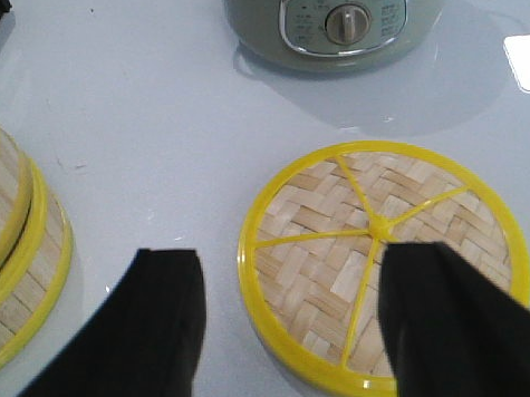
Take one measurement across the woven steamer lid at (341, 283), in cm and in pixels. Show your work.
Actual span ~ 22.1 cm
Endpoints: (263, 342), (480, 180)
Apparent span = sqrt((480 - 263)**2 + (342 - 180)**2) = 271 px
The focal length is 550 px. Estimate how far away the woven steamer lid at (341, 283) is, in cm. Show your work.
Depth = focal length * actual span / apparent span = 550 * 22.1 / 271 = 44.9 cm
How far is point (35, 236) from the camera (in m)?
0.410
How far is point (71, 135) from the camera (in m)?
0.564
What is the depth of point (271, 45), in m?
0.557
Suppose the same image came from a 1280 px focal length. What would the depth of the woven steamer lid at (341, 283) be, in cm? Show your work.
Depth = focal length * actual span / apparent span = 1280 * 22.1 / 271 = 104.4 cm
